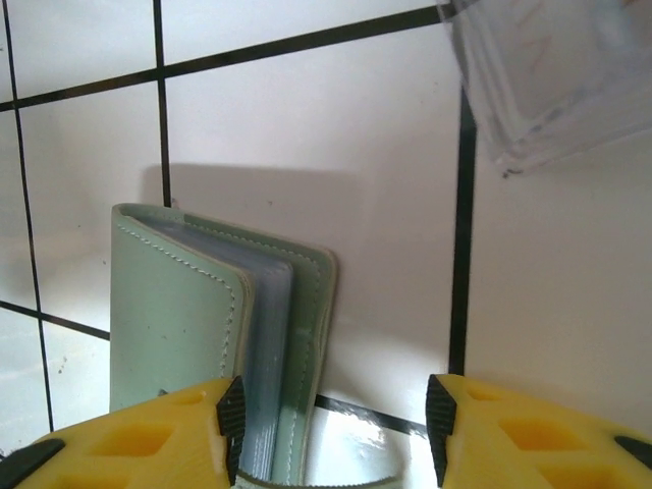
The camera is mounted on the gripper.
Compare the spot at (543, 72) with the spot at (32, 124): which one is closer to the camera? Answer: The spot at (543, 72).
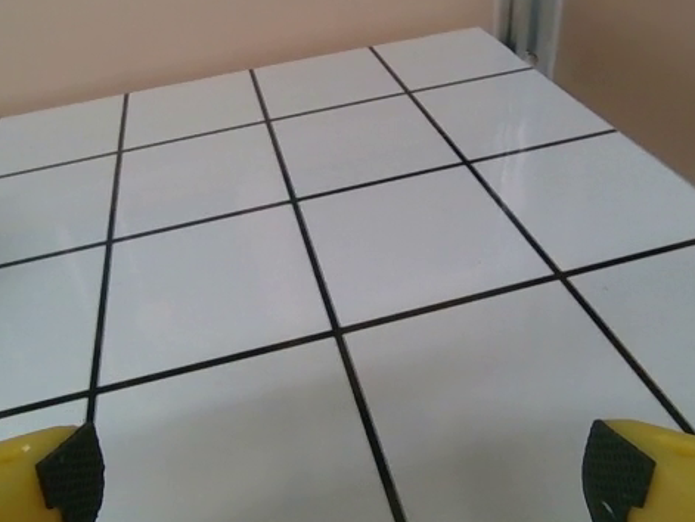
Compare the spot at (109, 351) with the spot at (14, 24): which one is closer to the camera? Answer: The spot at (109, 351).
